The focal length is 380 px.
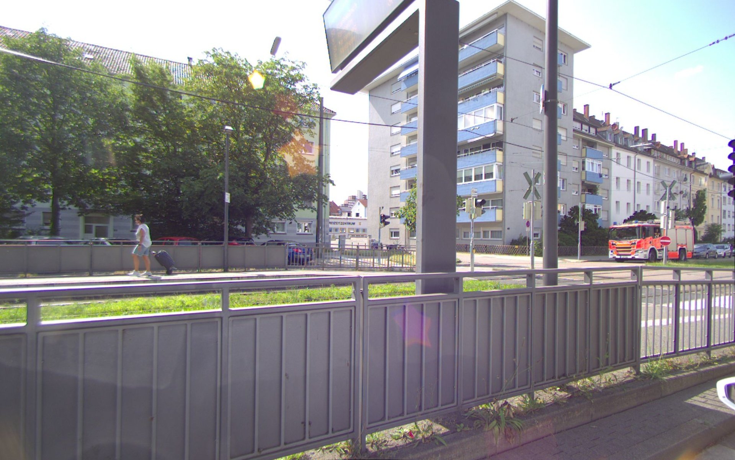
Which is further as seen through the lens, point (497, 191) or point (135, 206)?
point (497, 191)

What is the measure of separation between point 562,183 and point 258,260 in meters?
39.5

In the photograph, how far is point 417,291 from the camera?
9753 millimetres

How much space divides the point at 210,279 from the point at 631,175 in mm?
61836

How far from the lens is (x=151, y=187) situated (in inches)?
823

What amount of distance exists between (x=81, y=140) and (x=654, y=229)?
38.8 meters

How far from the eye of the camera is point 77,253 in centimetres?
1070

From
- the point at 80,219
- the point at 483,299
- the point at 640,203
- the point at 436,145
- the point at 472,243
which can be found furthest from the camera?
the point at 640,203

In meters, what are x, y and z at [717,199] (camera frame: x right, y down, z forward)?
(72.23, -6.56, 78.27)

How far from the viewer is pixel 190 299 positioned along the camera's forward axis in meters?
8.19

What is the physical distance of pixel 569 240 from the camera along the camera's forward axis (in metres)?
35.4

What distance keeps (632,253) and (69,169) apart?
36.5 metres

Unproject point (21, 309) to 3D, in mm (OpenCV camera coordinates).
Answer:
(-6428, 1362, 6941)

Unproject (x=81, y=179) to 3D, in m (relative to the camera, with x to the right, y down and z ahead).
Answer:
(-14.68, -2.58, 19.14)

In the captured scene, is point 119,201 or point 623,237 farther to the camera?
point 623,237

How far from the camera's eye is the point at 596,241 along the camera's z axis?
38464 millimetres

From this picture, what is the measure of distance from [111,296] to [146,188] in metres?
13.1

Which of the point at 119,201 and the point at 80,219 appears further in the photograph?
the point at 80,219

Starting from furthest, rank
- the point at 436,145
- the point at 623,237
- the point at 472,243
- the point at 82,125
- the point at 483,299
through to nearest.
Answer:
the point at 472,243
the point at 623,237
the point at 82,125
the point at 483,299
the point at 436,145

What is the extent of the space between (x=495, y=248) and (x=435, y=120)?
35.1 meters

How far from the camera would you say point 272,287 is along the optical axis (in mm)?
10582

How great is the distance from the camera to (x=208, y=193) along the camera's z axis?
20.9 m

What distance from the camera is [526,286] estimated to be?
10541 millimetres
